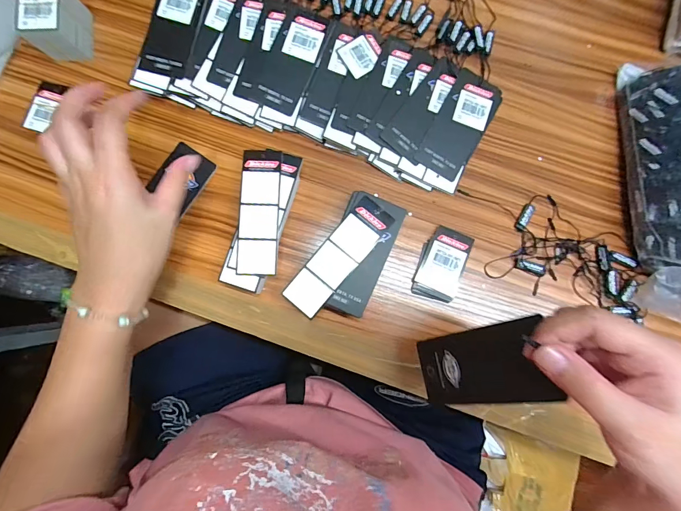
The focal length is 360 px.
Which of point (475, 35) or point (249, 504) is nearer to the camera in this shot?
point (249, 504)

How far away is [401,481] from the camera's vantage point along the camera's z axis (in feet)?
0.838

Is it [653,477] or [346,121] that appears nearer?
[653,477]

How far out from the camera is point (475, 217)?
1.188ft

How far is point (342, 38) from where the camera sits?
14.26 inches

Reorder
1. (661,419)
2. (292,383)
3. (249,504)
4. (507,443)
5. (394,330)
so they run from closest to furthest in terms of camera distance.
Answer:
(661,419) < (249,504) < (394,330) < (292,383) < (507,443)

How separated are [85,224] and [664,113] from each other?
494 mm

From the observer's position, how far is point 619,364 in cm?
18.5

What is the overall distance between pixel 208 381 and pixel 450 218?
35.2 cm

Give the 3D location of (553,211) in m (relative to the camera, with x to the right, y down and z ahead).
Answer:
(0.213, -0.044, 0.357)

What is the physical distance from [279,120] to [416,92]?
14.1 cm

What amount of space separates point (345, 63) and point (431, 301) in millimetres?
256

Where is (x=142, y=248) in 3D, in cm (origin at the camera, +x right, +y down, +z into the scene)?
(-14.3, -0.5, 25.8)

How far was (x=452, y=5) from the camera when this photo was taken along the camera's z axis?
0.383m

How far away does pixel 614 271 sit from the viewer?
0.349m

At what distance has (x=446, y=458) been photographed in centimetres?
40.0

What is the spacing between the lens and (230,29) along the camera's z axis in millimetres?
363

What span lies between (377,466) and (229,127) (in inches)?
13.65

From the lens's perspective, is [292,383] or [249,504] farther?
[292,383]

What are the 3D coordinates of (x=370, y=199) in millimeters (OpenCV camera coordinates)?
(28, -52, 330)

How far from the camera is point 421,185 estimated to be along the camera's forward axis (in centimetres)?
36.2

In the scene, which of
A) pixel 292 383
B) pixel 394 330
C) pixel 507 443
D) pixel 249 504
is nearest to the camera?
pixel 249 504

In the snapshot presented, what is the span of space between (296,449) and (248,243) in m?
0.179
